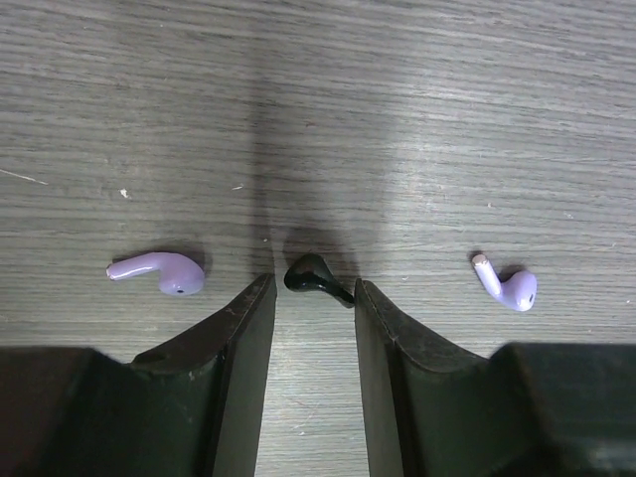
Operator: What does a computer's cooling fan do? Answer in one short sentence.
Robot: It moves air to carry heat away from the computer's parts.
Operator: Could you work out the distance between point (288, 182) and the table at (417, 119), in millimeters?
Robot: Roughly 47mm in a straight line.
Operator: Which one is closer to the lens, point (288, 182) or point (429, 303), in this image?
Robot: Point (288, 182) is closer to the camera.
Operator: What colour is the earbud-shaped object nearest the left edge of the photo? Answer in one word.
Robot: Purple
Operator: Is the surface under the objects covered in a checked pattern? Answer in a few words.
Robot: No, it has streaky grain lines.
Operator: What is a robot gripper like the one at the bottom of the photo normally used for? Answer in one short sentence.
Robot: It is used to grasp and move objects.
